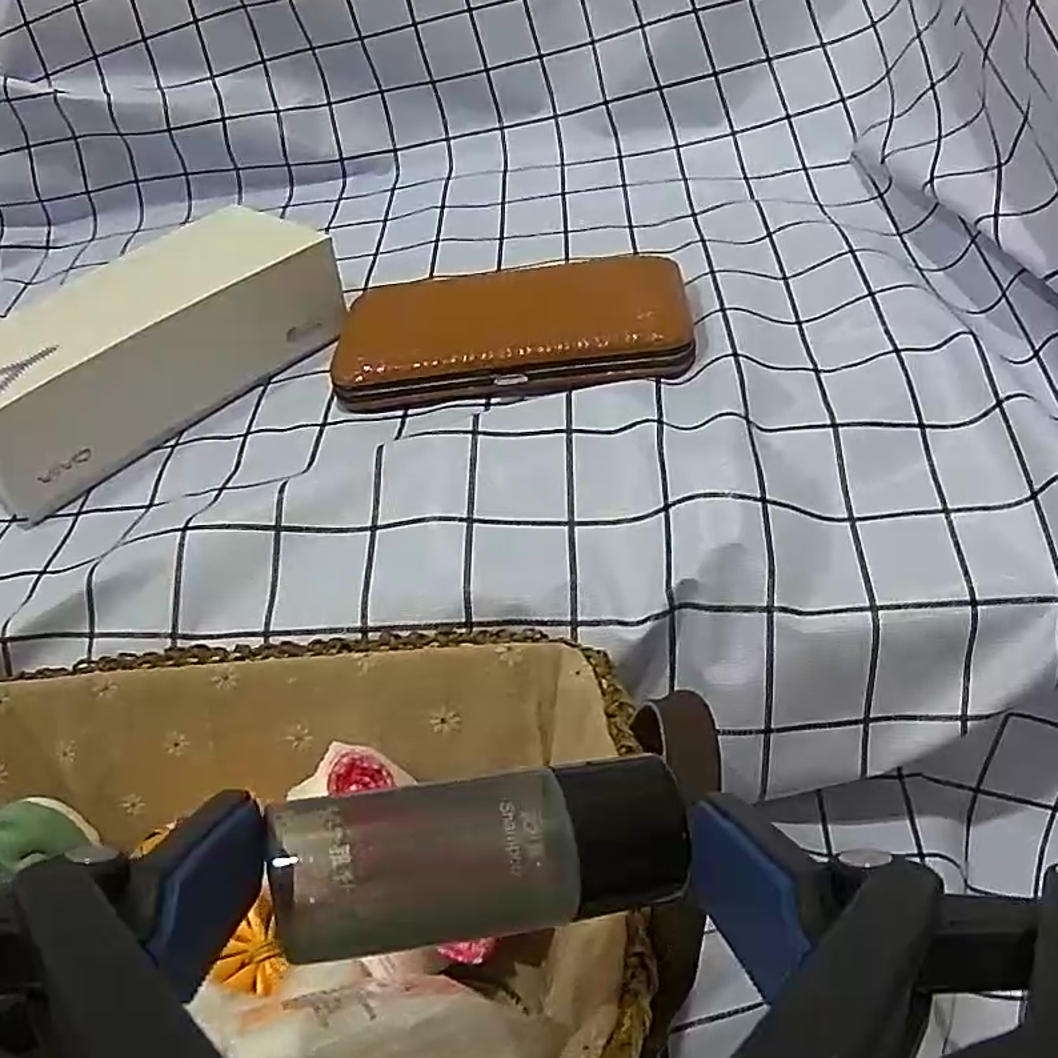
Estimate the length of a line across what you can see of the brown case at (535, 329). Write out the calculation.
Physical size ≈ 14.6 cm
Opposite edges: (335, 353), (689, 311)
Size in the image = √((689 - 335)² + (353 - 311)²) = 356 px
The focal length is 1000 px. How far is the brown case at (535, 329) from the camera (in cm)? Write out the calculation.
Distance = focal length × physical size / size in the image = 1000 × 14.6 / 356 = 41.0 cm
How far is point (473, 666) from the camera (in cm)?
30.4
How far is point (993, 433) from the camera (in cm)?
32.2
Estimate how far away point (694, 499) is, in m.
0.319
